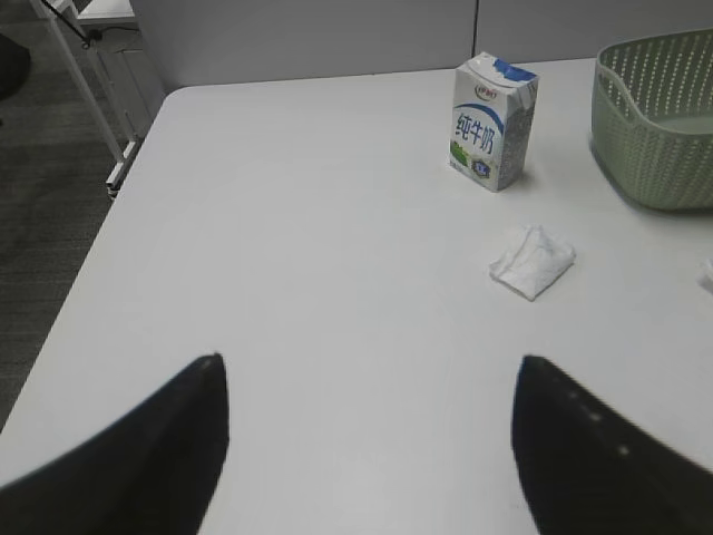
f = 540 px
Comparing the spot at (332,280) with the spot at (302,148), the object at greater depth is the spot at (302,148).
From the lens, the spot at (140,161) is about 570 mm away.
Looking at the spot at (77,498) and the spot at (32,447), the camera sits closer to the spot at (77,498).
From the lens, the spot at (437,240) is about 472 mm away.
